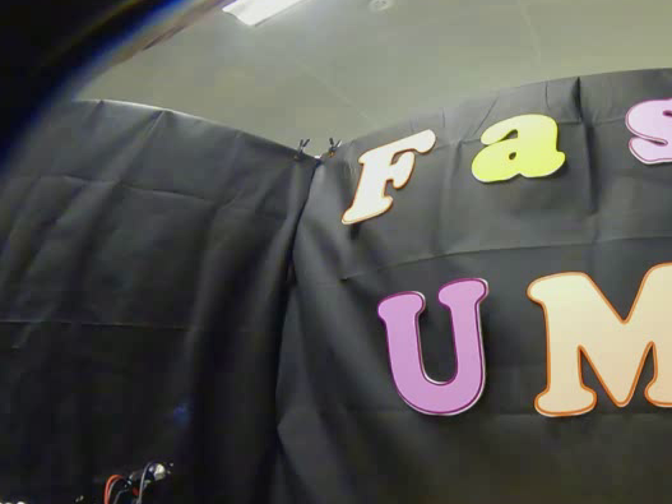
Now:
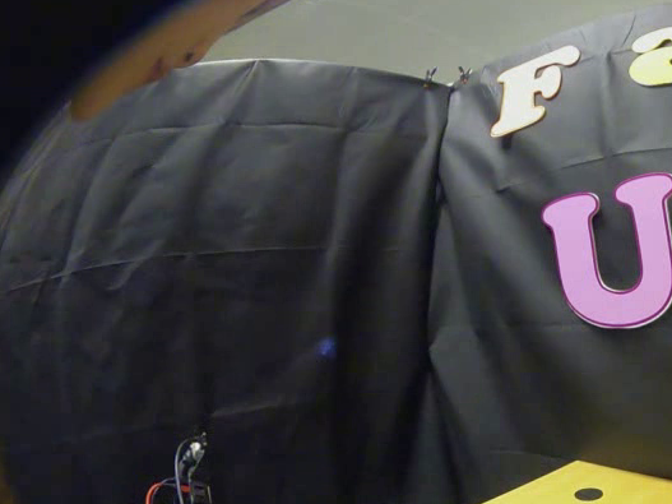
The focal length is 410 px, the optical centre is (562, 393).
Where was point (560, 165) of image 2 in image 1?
[396, 261]
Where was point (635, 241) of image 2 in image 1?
[452, 339]
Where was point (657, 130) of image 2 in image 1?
[482, 231]
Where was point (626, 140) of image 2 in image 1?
[454, 241]
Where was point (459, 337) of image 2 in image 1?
[304, 418]
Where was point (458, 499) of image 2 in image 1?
out of view
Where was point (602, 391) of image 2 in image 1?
[429, 467]
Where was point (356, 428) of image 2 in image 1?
[222, 502]
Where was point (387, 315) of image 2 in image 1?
[243, 397]
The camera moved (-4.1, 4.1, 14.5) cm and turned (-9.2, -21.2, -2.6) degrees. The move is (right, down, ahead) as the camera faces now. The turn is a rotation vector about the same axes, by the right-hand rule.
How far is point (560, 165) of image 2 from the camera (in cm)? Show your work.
In image 1: (396, 261)
Lens distortion: too large to triangulate
Estimated depth ≈ 79.5 cm
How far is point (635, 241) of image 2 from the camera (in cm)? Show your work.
In image 1: (452, 339)
Lens distortion: too large to triangulate
Estimated depth ≈ 69.8 cm
